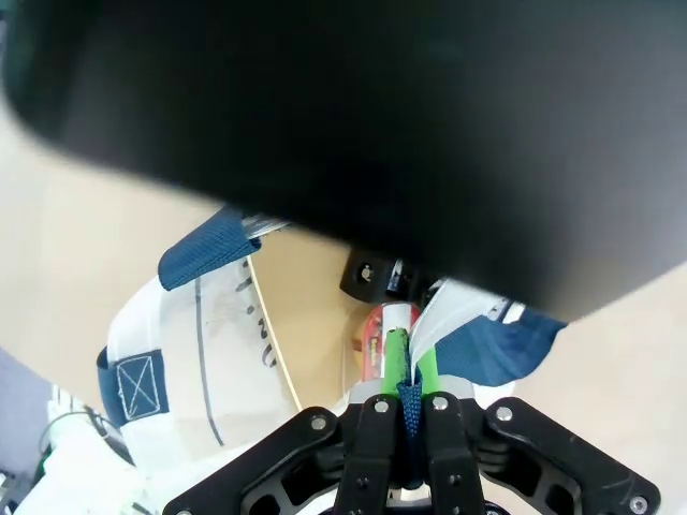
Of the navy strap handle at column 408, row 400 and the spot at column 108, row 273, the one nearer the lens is the navy strap handle at column 408, row 400.
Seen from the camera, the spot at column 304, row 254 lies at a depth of 26 centimeters.
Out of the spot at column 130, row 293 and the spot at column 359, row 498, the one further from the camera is the spot at column 130, row 293.
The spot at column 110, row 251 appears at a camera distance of 32 centimeters.
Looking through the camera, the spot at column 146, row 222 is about 31 centimeters away.
